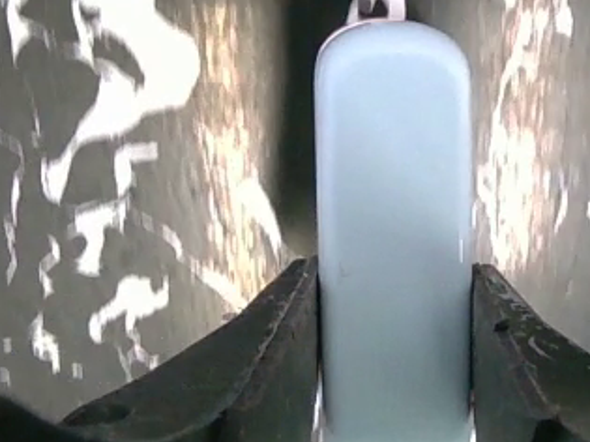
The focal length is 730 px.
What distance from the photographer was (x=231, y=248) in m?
0.180

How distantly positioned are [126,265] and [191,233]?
1.8 centimetres

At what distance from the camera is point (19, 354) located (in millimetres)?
195

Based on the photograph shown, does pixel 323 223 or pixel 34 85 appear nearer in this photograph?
pixel 323 223

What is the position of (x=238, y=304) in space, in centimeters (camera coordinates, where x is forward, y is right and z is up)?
(18.5, -1.3, -2.0)

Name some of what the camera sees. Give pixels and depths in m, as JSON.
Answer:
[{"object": "stapler", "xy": [392, 154], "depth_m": 0.122}]

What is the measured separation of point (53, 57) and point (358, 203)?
0.082m

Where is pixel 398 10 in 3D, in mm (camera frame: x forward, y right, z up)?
(155, 22, 46)

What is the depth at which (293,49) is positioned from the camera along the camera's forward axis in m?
0.160

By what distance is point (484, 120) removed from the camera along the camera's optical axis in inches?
6.41

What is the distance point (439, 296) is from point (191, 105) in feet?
0.243

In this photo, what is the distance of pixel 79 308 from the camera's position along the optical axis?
189 millimetres

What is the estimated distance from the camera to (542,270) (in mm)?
176

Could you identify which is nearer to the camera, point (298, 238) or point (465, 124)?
point (465, 124)

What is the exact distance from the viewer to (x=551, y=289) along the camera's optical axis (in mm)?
178

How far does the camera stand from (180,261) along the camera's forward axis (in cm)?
18.2

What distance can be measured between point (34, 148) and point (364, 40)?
0.291 ft

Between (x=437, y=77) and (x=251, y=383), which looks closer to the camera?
(x=251, y=383)
